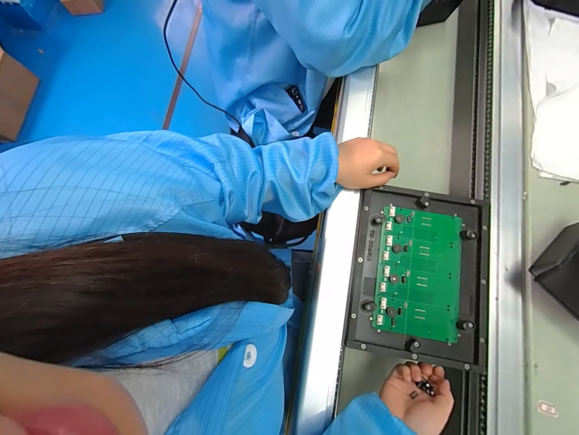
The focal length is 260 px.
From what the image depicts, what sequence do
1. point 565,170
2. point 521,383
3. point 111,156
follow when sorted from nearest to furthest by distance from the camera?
point 111,156
point 521,383
point 565,170

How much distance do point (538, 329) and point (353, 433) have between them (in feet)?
0.98

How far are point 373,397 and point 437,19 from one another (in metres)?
0.77

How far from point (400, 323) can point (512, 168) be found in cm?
30.3

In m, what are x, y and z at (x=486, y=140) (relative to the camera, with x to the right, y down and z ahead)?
(0.334, -0.130, 0.432)

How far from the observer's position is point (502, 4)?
47.6cm

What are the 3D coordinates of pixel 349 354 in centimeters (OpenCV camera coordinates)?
(11.0, 24.8, 46.5)

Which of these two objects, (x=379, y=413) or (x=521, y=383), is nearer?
(x=379, y=413)

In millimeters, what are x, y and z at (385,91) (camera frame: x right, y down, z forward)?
(215, -280, 570)

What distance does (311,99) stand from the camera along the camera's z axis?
61.3cm

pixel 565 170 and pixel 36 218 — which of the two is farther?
pixel 565 170

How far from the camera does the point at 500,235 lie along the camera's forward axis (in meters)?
0.39

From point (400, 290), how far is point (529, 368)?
19.3cm

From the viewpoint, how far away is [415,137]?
550 mm

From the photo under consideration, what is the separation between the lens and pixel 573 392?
1.096 feet

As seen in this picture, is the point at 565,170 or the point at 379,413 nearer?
the point at 379,413

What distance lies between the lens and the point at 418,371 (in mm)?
346

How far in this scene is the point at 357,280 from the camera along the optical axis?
37.8 cm

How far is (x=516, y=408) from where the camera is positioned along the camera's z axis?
0.34 m

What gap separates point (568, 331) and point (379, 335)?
0.26m

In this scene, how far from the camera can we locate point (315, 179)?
38.0 cm

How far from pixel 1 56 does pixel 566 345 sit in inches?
84.26

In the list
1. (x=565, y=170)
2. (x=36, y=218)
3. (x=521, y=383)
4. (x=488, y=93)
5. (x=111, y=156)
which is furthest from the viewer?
(x=488, y=93)
